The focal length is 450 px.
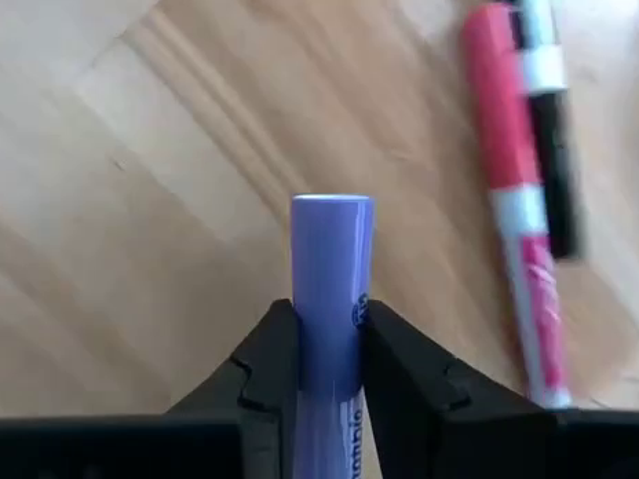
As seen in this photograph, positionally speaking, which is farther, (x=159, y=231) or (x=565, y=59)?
(x=565, y=59)

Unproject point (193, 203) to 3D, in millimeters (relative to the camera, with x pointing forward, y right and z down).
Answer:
(110, -32, -9)

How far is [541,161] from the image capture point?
12.2 centimetres

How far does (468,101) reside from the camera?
0.124 meters

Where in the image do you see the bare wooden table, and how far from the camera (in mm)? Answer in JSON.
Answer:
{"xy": [4, 201], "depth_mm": 100}

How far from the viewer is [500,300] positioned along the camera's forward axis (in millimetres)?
135

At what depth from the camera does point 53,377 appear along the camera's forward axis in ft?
0.352

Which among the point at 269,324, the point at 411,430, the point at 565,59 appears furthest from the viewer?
the point at 565,59

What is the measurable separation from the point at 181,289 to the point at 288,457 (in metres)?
0.055

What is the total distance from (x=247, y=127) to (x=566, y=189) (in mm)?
87

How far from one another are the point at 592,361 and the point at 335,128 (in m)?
0.113

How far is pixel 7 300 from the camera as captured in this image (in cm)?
10.3

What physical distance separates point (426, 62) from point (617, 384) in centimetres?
12.2

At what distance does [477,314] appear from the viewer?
13.4 centimetres

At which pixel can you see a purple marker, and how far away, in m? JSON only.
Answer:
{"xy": [331, 292], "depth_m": 0.089}

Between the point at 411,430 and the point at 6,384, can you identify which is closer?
the point at 411,430

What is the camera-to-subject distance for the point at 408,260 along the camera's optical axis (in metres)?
0.126

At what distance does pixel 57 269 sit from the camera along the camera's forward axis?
104 mm

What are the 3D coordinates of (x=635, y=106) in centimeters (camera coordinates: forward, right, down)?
(13.8, 9.3, -3.9)
